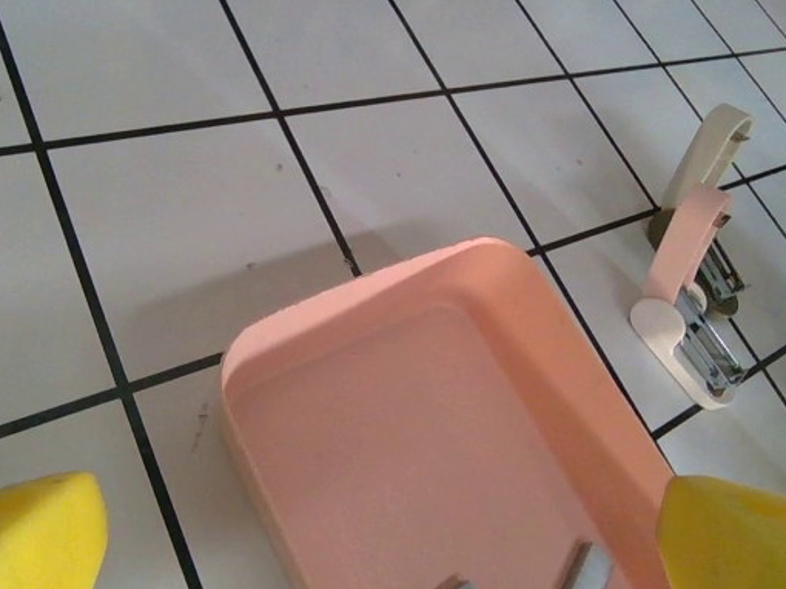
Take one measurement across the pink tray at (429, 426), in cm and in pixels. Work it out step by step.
Real size ≈ 13.1 cm
Edges: (285, 563), (632, 414)
Apparent size = √((632 - 285)² + (563 - 414)²) = 378 px
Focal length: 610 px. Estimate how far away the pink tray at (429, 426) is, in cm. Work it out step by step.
Depth = focal length × real size / apparent size = 610 × 13.1 / 378 = 21.1 cm
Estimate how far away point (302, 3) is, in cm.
31.7
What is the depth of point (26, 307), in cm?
20.1
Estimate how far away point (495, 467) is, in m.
0.24
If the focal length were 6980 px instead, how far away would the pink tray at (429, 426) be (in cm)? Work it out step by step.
Depth = focal length × real size / apparent size = 6980 × 13.1 / 378 = 241.9 cm
